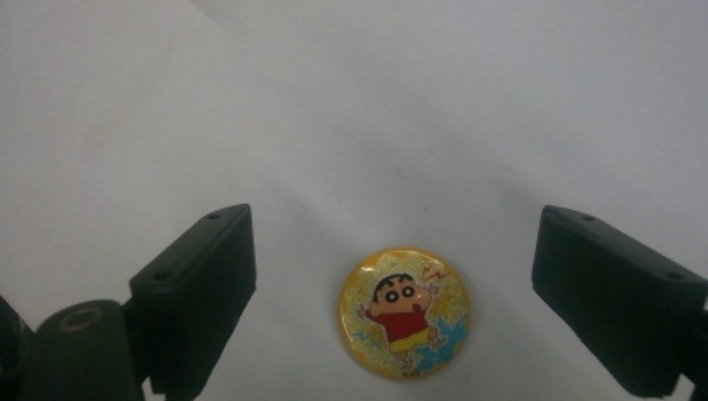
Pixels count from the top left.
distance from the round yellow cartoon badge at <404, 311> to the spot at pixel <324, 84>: 4 in
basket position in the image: basket not found
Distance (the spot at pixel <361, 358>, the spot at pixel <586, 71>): 6 in
